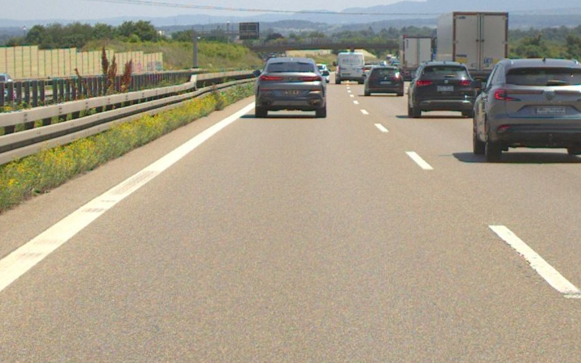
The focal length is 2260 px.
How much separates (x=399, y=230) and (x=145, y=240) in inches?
95.6

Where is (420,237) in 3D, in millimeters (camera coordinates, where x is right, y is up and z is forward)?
(1101, -470, 19155)

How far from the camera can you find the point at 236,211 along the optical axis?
2228 cm

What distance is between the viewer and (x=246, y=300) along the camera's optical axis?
1422 centimetres

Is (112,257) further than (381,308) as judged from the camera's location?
Yes

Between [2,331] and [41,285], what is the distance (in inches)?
98.1

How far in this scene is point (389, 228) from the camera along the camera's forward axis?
65.8 ft

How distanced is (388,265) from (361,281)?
1.29m

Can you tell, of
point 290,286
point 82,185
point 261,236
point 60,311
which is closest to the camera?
point 60,311

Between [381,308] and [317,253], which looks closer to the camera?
[381,308]

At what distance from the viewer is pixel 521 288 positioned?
14982 mm

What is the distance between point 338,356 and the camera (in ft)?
38.0

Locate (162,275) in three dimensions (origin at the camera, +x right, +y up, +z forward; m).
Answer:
(-0.89, -0.65, 15.79)

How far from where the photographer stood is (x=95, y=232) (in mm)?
19342

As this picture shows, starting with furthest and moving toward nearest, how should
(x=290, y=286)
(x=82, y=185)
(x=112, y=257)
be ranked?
1. (x=82, y=185)
2. (x=112, y=257)
3. (x=290, y=286)

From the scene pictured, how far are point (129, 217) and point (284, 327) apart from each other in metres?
8.59

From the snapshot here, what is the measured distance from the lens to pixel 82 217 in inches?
834

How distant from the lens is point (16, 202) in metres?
22.3

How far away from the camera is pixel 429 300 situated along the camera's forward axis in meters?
14.4

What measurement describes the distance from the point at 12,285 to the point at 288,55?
45720 mm

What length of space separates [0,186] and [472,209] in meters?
4.80

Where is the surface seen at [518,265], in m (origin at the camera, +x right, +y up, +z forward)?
(1.69, -0.62, 16.69)

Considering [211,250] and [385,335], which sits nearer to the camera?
[385,335]
